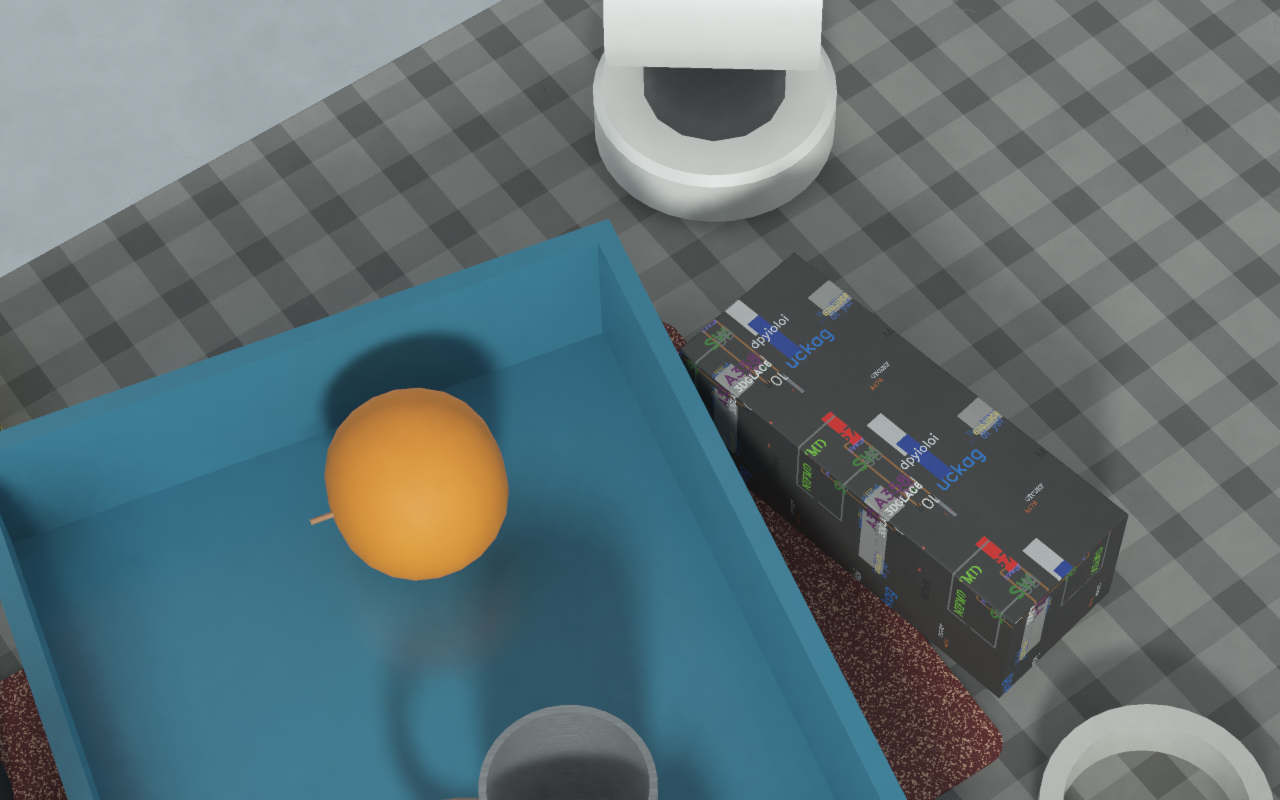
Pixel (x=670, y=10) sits 123 centimetres from the camera.
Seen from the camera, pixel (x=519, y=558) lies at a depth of 124 centimetres.
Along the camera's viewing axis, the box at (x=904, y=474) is 118 centimetres out.
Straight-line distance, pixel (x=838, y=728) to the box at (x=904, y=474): 12 centimetres.
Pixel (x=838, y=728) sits 112 centimetres from the camera.
